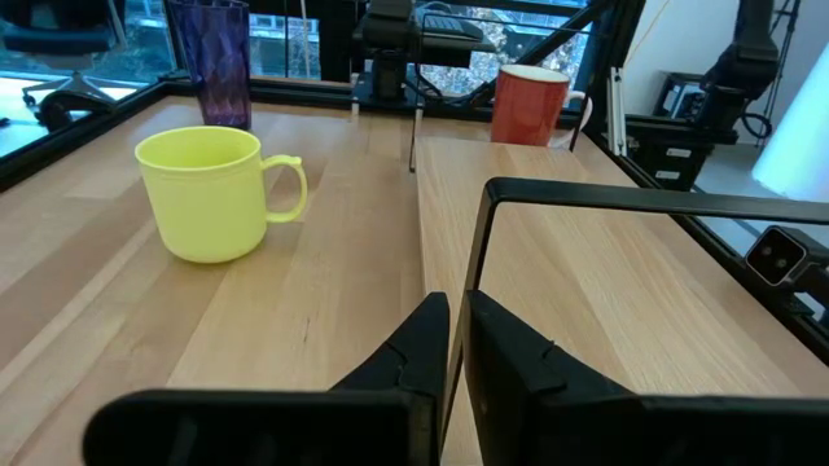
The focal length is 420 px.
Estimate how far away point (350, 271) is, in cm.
36.0
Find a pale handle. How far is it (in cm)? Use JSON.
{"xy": [277, 218], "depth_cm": 39.3}
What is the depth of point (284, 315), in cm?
30.8
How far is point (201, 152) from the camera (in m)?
0.35
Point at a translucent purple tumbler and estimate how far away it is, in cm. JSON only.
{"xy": [211, 20], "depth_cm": 50.7}
